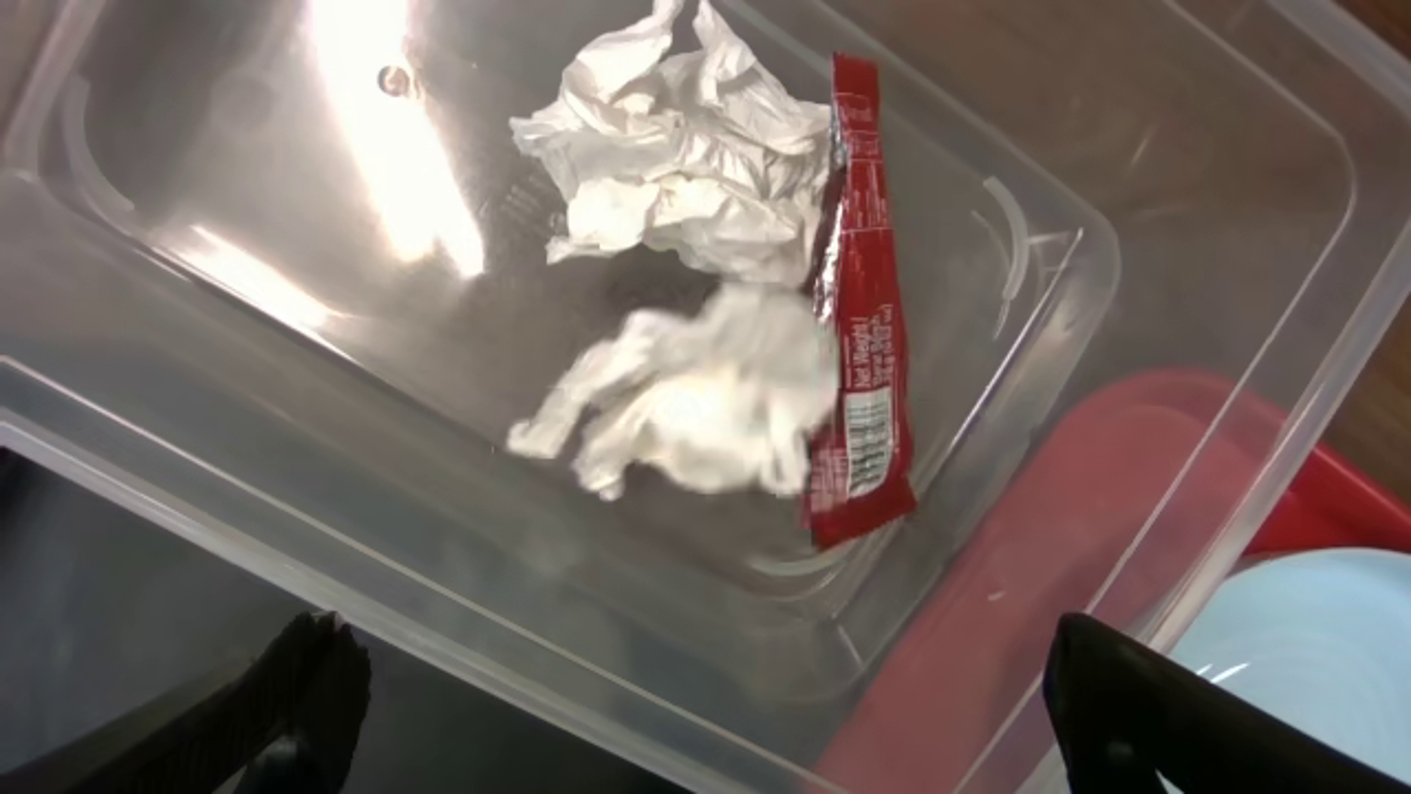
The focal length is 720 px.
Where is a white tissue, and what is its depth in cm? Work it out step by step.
Pixel: (677, 144)
Endpoints: (512, 119), (828, 150)
Apparent size = √((828 - 512)² + (150 - 119)²) = 318 px
Real size ≈ 8.3 cm
Distance from the camera = focal length · real size / apparent size = 720 · 8.3 / 318 = 18.8 cm
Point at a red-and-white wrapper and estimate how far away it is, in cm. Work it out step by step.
Pixel: (860, 497)
Endpoints: (860, 60), (860, 534)
Apparent size = 534 - 60 = 474 px
Real size ≈ 13.7 cm
Distance from the camera = focal length · real size / apparent size = 720 · 13.7 / 474 = 20.8 cm
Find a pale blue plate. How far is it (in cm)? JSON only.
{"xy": [1295, 638], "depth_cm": 26.0}
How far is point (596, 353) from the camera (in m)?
0.19
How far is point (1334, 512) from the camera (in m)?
0.25
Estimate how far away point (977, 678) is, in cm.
25.2
